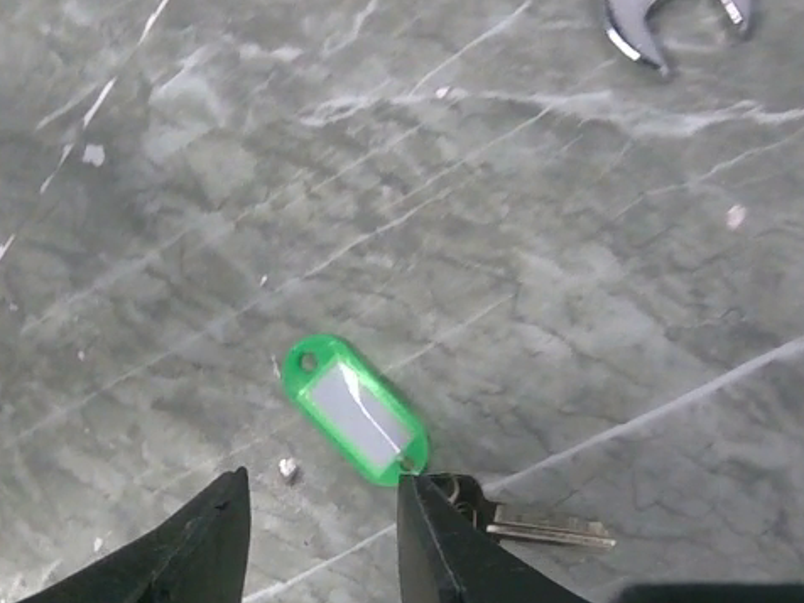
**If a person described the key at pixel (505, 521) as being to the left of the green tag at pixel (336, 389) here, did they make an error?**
yes

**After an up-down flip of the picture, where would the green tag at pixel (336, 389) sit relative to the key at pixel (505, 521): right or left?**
left

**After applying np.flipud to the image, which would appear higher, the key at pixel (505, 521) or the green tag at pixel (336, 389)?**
the key

